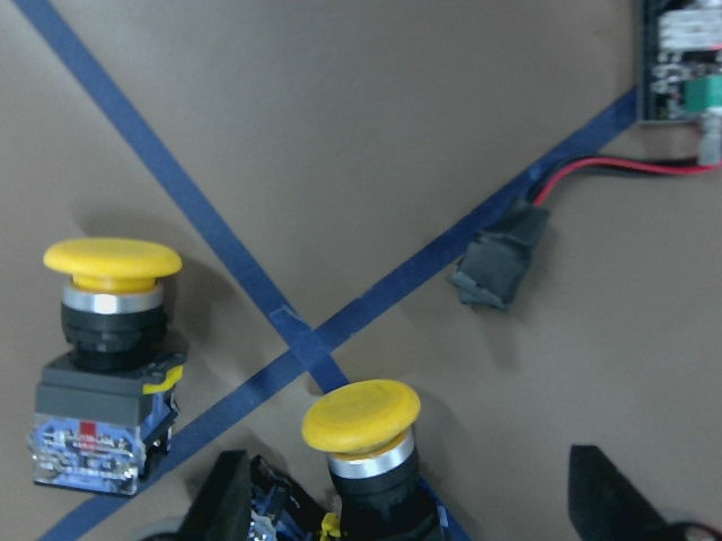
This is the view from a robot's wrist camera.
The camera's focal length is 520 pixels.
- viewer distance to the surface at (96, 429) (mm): 153
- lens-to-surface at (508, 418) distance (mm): 185
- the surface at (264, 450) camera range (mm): 186
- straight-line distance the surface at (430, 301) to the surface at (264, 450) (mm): 79
